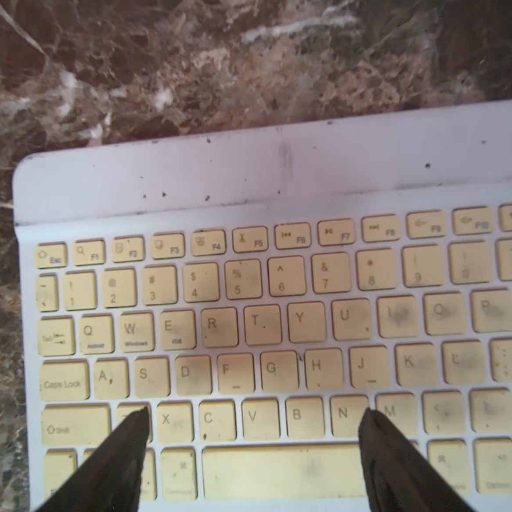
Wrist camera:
In the pointing direction, the distance still to close between the jaws and the yellow-keyed keypad is 3.1cm.
Compared with the fingertips, the yellow-keyed keypad sits off to the side by 3.2cm right.
